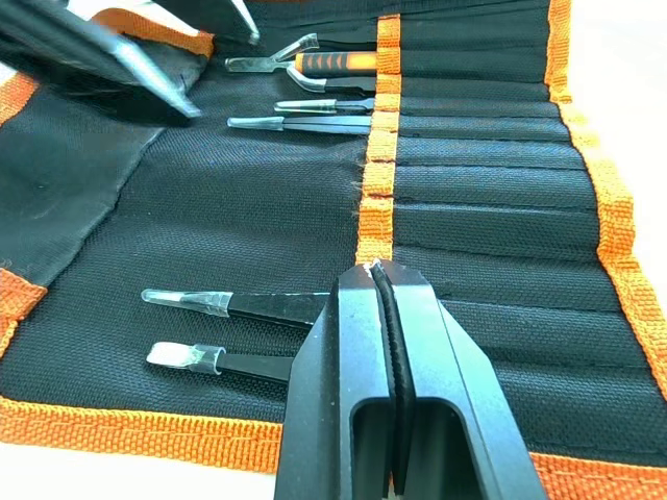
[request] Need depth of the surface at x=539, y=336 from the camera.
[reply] 9.6 cm
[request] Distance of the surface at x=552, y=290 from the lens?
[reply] 10.6 cm
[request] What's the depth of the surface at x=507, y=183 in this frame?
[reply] 12.4 cm
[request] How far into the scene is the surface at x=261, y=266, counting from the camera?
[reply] 11.9 cm
